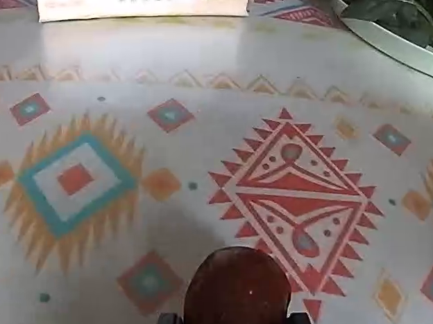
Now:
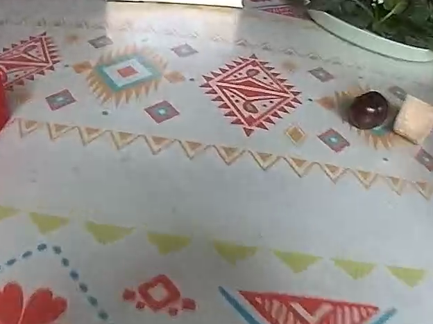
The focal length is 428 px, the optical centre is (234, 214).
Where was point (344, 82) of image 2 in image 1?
[425, 149]
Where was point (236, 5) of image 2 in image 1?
[240, 12]
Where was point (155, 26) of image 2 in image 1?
[117, 66]
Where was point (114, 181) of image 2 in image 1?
out of view
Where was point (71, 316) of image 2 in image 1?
out of view
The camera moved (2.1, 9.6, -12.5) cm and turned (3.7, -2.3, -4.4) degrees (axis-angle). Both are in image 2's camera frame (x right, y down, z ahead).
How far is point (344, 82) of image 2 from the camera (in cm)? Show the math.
In image 1: (425, 149)
Lens distortion: too large to triangulate
Depth ≈ 33.2 cm
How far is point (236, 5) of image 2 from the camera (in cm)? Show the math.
In image 1: (240, 12)
Lens distortion: too large to triangulate
Depth ≈ 39.5 cm
